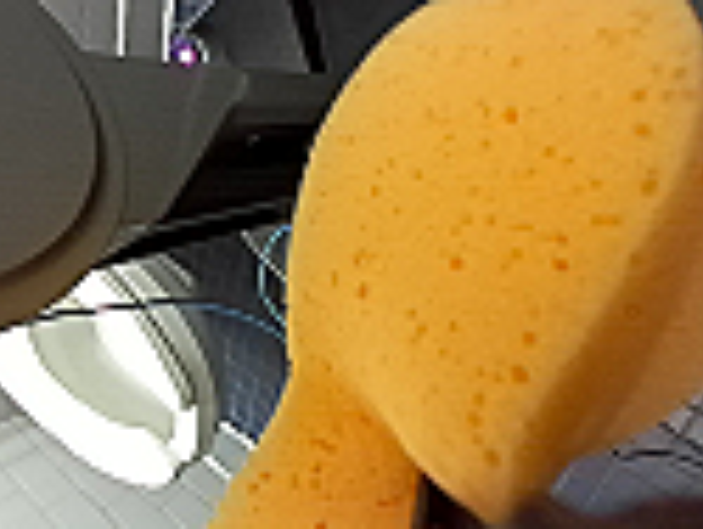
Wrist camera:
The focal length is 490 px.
Depth reading at the surface at (81, 216)?
Roughly 163mm.
Which sits in front relative to the camera, the surface at (227, 194) or the surface at (244, 430)?
The surface at (227, 194).
Give me the range from the camera to the surface at (239, 374).
Roughly 1200mm.
How far away from the viewer does the surface at (19, 160) sit?
Roughly 151mm.
